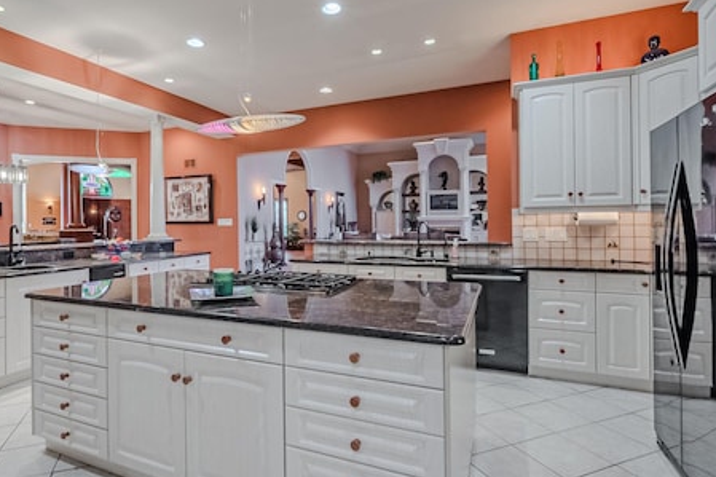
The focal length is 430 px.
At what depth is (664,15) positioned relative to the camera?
11.5 ft

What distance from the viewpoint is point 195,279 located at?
2.64 metres

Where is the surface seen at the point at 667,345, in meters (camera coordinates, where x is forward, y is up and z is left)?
(2.42, -0.54, -1.56)

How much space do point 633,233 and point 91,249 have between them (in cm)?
553

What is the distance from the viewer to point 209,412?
1747 millimetres

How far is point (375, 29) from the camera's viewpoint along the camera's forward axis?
144 inches

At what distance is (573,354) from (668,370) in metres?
1.15

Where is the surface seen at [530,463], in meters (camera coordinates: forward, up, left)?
(2.40, -1.15, -0.87)

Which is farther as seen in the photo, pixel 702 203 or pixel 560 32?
pixel 560 32

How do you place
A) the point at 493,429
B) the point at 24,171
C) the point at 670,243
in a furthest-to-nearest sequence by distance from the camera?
the point at 24,171
the point at 493,429
the point at 670,243

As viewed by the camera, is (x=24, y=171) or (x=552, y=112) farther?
(x=24, y=171)

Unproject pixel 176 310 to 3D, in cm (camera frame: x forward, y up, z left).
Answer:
(176, -30, 77)

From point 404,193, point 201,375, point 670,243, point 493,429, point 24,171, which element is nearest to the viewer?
point 201,375

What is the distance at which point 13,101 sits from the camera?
5.10m

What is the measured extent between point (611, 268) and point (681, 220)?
4.45 feet

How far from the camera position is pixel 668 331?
7.79 ft

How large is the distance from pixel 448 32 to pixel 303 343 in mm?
3226

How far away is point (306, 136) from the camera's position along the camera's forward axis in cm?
599

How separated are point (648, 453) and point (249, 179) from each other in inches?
250

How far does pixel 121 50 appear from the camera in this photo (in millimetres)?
3768

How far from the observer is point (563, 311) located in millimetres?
3526

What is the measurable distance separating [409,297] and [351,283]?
48 centimetres

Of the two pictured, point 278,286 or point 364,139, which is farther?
point 364,139
